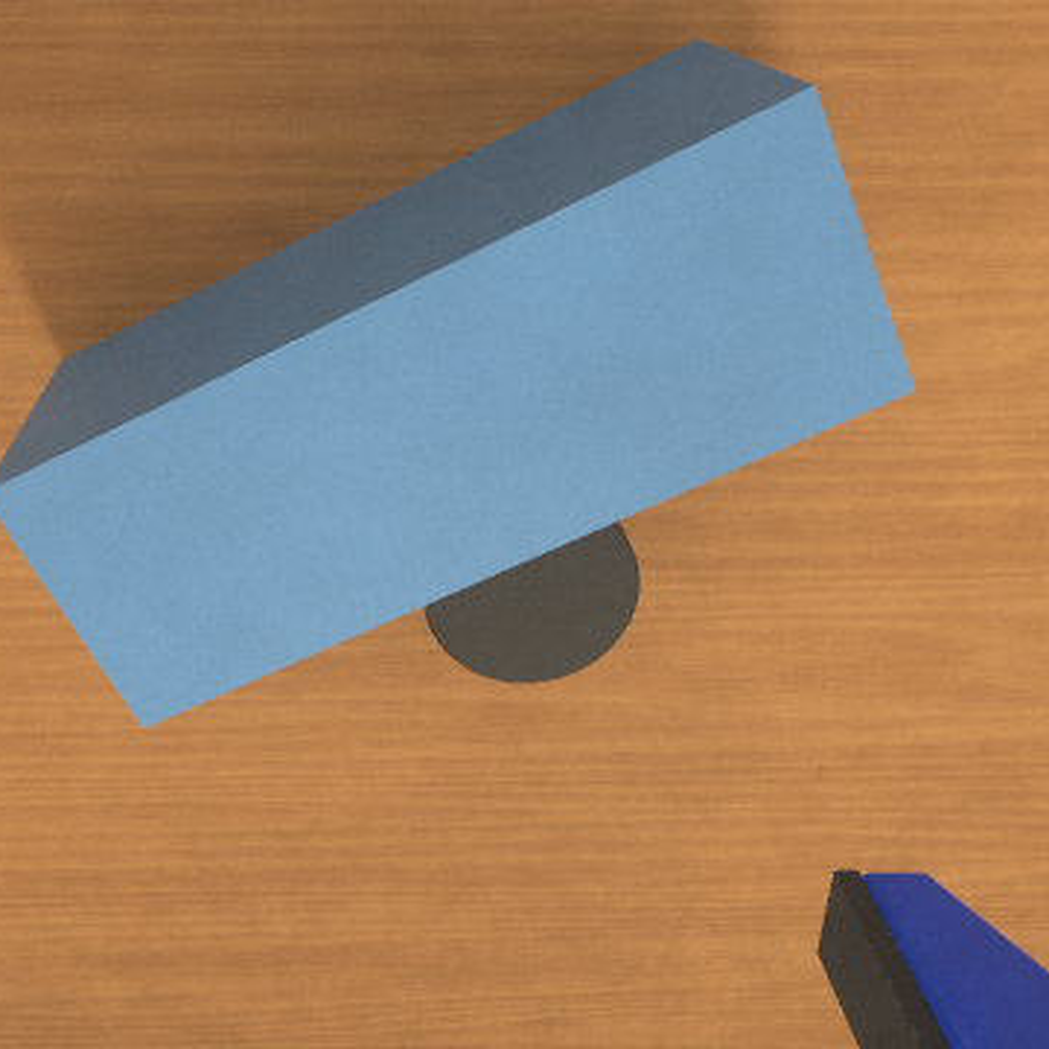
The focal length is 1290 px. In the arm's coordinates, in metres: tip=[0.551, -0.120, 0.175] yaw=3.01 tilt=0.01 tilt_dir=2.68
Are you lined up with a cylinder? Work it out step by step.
Cylinder: pixel (543, 610)
Going straight down, the gripper lands at: (284, 437)
Offset right in the image ≈ 0.051 m
Offset up in the image ≈ -0.055 m
Image right, in the arm's axes = (cos(yaw), sin(yaw)) = (cos(3.01), sin(3.01)) = (-0.991, 0.131)
Image up, in the arm's axes = (-sin(yaw), cos(yaw)) = (-0.131, -0.991)
Move = offset right × image right + offset up × image up = 0.051 × (-0.991, 0.131) + (-0.055) × (-0.131, -0.991) = (-0.043, 0.061) m
Target = tip + move = (0.551, -0.120) + (-0.043, 0.061) = (0.508, -0.059) m
Length of the move = √((-0.043)² + 0.061²) = 0.075 m
Lined up (within 0.02 m)? 0.075 ≥ 0.02, so no
